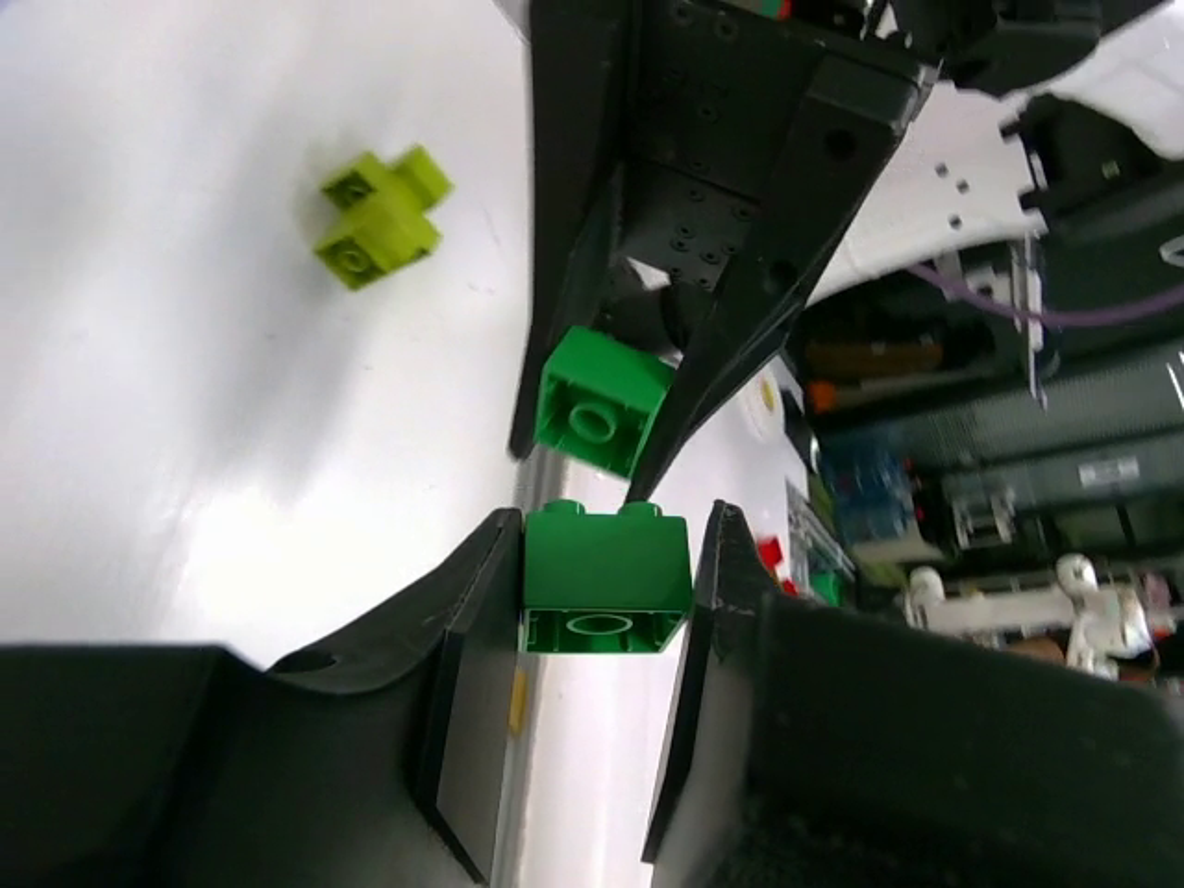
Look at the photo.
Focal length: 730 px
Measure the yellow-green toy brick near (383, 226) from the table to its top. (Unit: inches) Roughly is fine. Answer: I'd say 2 inches.
